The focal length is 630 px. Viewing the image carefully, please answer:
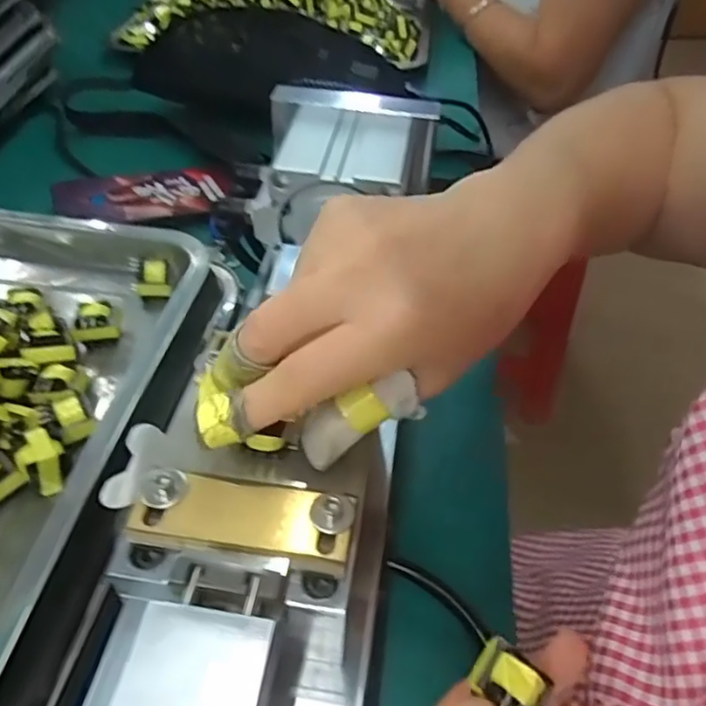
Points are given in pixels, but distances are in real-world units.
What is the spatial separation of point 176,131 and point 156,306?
287mm

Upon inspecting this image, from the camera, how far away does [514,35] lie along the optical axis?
2.684ft

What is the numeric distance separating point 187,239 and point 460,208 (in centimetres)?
23.7

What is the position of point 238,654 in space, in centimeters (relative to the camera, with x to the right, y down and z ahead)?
(-3.4, 8.9, 18.7)

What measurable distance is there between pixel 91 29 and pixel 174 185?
0.453m

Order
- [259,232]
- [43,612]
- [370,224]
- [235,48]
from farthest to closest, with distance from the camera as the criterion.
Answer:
[235,48] → [259,232] → [43,612] → [370,224]

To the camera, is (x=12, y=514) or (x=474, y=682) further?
(x=12, y=514)

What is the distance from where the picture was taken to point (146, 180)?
53.7cm

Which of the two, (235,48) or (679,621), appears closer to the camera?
(679,621)

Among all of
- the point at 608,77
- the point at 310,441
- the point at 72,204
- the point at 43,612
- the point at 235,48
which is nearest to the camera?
the point at 310,441

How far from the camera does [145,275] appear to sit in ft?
1.247

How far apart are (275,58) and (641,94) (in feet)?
1.255

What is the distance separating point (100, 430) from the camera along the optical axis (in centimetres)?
30.3

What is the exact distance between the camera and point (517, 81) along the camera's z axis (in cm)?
84.7

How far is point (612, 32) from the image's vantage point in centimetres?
81.8

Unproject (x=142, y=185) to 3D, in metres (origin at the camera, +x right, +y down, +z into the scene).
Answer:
(-0.176, -0.140, 0.532)

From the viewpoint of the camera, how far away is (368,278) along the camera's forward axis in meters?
0.193

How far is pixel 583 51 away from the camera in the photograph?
0.823 m

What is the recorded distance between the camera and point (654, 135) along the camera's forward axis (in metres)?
0.298

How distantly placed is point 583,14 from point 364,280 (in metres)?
0.762

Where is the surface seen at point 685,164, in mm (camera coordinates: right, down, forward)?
(166, -94, 317)

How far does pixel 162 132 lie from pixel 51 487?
16.51 inches

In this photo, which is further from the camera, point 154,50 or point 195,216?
point 154,50
